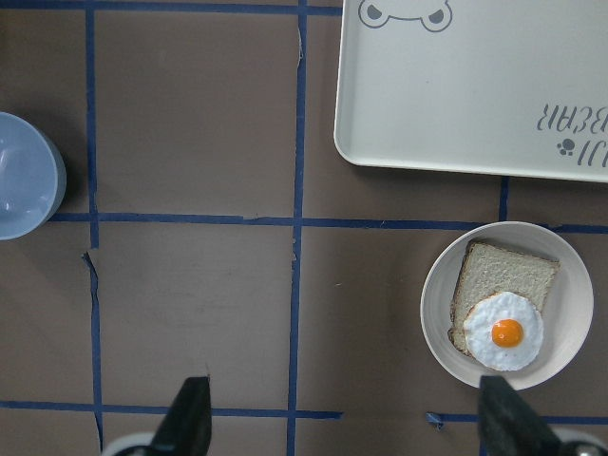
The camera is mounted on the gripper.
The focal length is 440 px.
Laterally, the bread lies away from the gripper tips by 197 mm to the right.
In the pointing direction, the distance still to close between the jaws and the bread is 342 mm.
